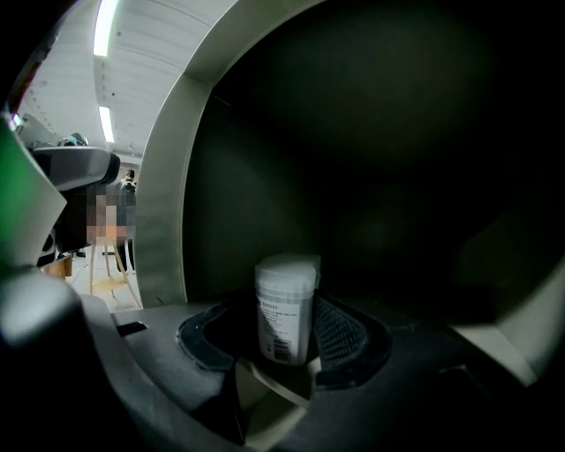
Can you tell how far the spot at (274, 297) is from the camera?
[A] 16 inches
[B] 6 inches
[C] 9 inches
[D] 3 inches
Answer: [D]
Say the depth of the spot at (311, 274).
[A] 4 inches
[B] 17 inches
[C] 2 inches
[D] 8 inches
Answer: [A]
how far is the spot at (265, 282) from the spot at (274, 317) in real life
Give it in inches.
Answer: 1 inch
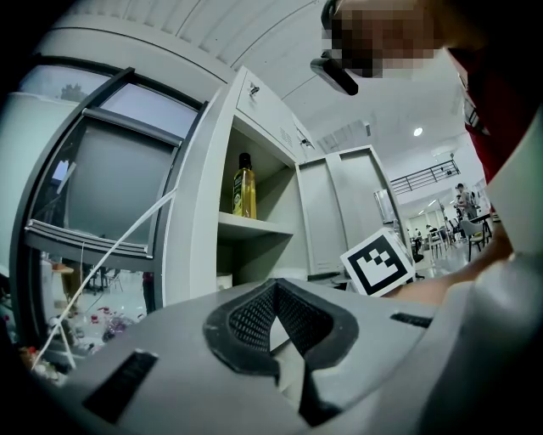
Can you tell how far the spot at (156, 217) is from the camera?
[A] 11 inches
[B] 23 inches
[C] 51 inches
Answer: [B]
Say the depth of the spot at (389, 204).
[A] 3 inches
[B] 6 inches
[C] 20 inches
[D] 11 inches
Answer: [D]
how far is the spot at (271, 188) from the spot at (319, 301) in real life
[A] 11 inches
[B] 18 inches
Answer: [B]
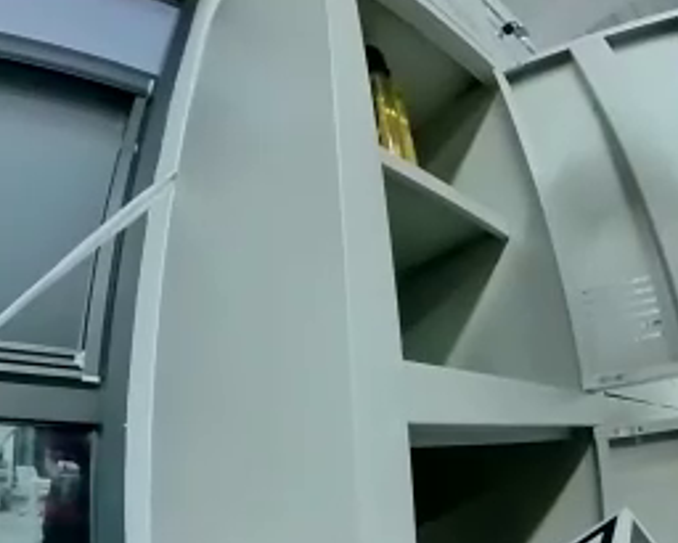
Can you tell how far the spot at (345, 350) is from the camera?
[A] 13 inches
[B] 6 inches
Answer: [B]
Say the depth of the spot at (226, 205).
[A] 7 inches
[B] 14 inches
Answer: [B]
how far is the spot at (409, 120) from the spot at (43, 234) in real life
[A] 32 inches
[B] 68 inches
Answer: [A]
